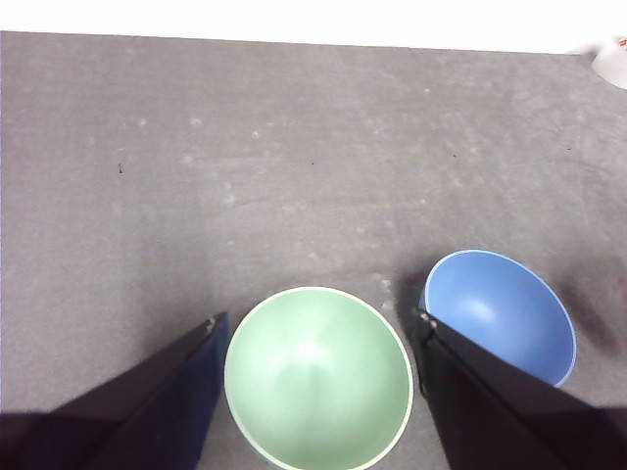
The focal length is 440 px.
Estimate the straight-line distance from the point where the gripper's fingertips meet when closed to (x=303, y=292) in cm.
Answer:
26.0

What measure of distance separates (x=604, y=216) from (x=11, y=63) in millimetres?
872

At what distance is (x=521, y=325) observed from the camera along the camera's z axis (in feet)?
1.511

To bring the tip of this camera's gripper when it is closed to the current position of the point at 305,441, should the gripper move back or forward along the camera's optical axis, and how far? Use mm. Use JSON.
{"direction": "forward", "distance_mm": 229}

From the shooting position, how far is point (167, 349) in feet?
0.343

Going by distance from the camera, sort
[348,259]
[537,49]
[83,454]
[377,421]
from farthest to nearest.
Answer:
[537,49] → [348,259] → [377,421] → [83,454]

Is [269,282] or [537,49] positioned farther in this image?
[537,49]

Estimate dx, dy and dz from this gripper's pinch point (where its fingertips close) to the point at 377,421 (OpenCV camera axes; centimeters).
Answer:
(4.6, 12.4, 22.9)

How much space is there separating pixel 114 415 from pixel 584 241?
67.6 centimetres

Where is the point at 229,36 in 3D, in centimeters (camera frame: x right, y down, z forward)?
(-15.3, -33.5, 75.1)

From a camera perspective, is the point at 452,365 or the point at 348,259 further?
the point at 348,259

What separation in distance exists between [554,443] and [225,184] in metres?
0.516

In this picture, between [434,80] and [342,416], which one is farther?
[434,80]

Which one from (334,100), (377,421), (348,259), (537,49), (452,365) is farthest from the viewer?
(537,49)

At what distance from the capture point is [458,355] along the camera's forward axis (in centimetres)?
10.0

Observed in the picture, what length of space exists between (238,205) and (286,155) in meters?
0.116

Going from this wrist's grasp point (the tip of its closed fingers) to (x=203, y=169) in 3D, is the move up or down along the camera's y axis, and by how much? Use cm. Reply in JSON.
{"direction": "up", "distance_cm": 10.9}

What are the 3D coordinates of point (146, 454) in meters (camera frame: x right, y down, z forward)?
(-0.032, 0.041, 0.083)

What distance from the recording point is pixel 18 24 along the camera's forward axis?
64.7cm

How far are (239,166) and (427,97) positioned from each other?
38.0 centimetres

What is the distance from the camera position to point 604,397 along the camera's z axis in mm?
475

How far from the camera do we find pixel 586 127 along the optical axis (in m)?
0.811

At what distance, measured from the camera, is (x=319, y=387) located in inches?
16.10

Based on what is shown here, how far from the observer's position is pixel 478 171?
2.195 ft

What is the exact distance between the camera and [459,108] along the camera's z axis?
0.769 metres

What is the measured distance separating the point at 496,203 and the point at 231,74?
44.2 centimetres

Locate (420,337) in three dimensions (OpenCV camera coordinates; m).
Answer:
(0.027, 0.028, 0.122)
